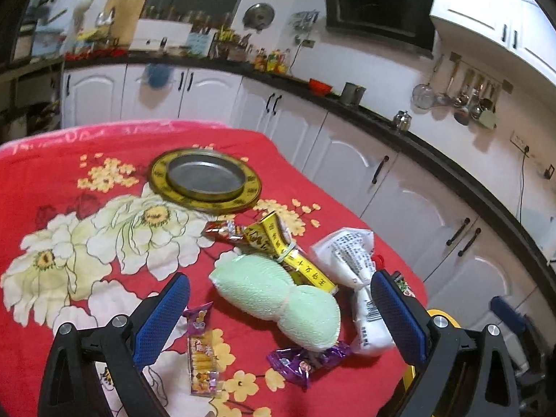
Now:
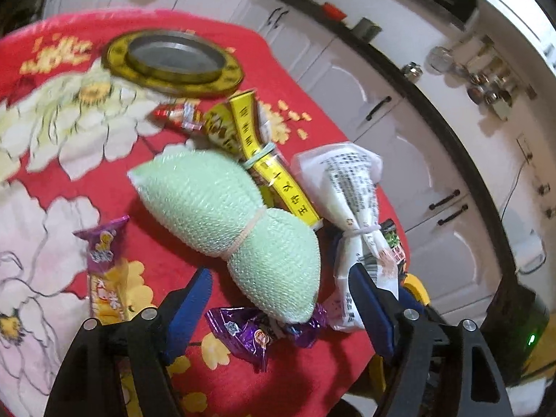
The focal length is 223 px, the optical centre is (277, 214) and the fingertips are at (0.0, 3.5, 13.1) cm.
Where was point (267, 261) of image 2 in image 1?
[301, 316]
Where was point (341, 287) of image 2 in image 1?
[358, 325]
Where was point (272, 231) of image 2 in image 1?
[302, 299]
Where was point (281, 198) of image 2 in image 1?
[305, 277]
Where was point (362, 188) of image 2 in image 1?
[358, 255]
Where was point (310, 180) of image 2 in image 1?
[323, 261]
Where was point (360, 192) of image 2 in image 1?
[356, 259]
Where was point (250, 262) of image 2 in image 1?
[291, 318]
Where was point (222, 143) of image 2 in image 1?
[259, 247]
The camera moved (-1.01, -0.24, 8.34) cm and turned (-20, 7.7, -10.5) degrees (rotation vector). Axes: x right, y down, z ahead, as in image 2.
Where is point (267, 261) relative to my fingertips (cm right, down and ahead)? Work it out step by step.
In image 1: (301, 316)
Lens distortion: too large to triangulate
Depth by eye ≈ 11.2 cm
Right of the camera = (x - centre x) × depth / focal length = (267 - 277) × 11.2 / 223 = -0.5 cm
Down from the camera = (y - centre y) × depth / focal length = (261 - 214) × 11.2 / 223 = 2.4 cm
From the fingertips = (right, down, depth) - fingertips = (-0.5, 2.4, 11.2) - (0.0, 3.5, 13.1) = (-0.5, -1.1, -1.9) cm
Would the fingertips close on that exact spot? maybe
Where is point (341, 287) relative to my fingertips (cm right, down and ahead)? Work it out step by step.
In image 1: (358, 325)
Lens distortion: too large to triangulate
Depth by eye ≈ 14.7 cm
Right of the camera ≈ 4.5 cm
Down from the camera ≈ 5.1 cm
From the fingertips = (right, down, depth) - fingertips = (4.5, 5.1, 14.7) - (0.0, 3.5, 13.1) = (4.5, 1.6, 1.6) cm
Would the fingertips close on that exact spot? no
